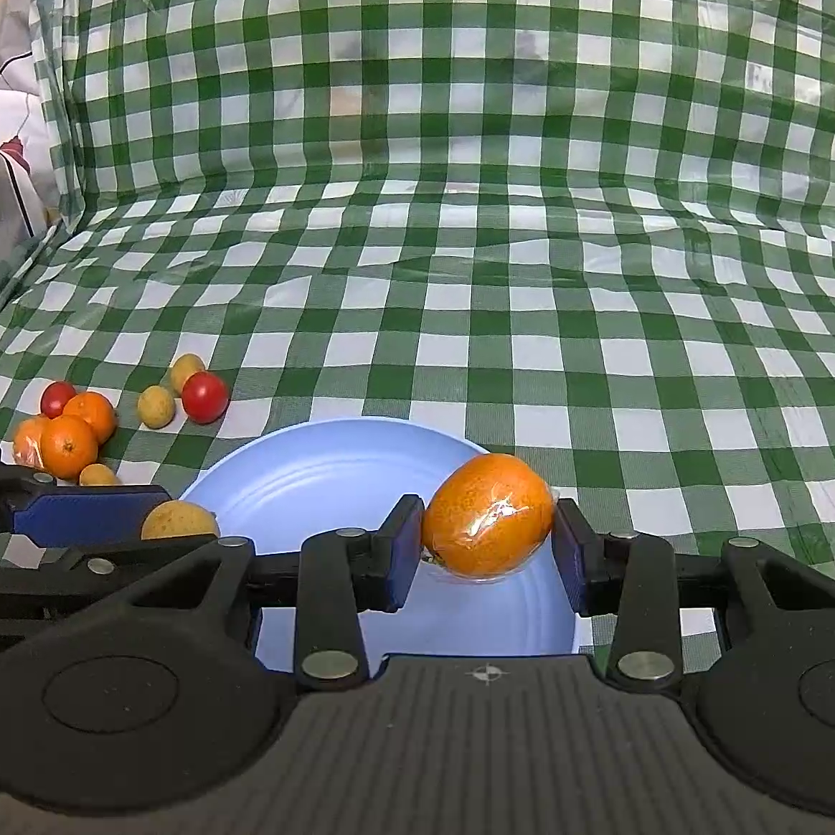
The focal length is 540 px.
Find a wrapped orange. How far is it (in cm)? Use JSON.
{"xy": [489, 523], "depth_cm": 13.1}
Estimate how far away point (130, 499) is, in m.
0.14
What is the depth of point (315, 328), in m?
0.36
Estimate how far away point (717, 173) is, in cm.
51.3
